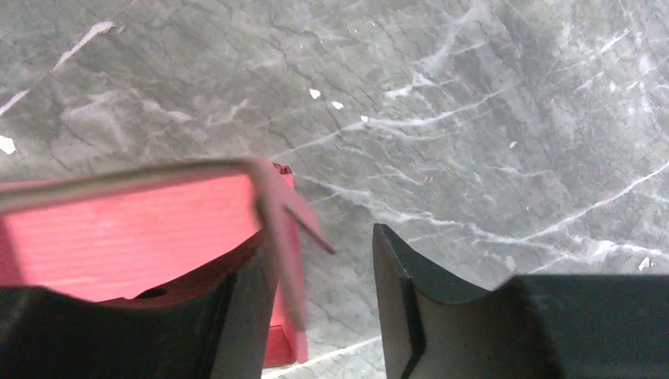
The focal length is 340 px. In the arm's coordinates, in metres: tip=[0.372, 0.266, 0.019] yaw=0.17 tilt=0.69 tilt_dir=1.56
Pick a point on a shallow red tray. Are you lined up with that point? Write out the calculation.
Shallow red tray: at (103, 248)
Where the gripper would land if lowered straight down: (325, 224)
Offset right in the picture ~ -0.093 m
Offset up in the picture ~ -0.005 m
Picture right, in the arm's axes = (cos(yaw), sin(yaw)) = (cos(0.17), sin(0.17)) = (0.986, 0.169)
Picture up, in the arm's axes = (-sin(yaw), cos(yaw)) = (-0.169, 0.986)
Move = offset right * picture right + offset up * picture up = -0.093 * (0.986, 0.169) + (-0.005) * (-0.169, 0.986) = (-0.091, -0.021) m
Target = tip + move = (0.372, 0.266) + (-0.091, -0.021) = (0.281, 0.245) m
Length of the move = sqrt((-0.091)**2 + (-0.021)**2) = 0.093 m
Lined up (within 0.02 m)? 0.093 >= 0.02, so no
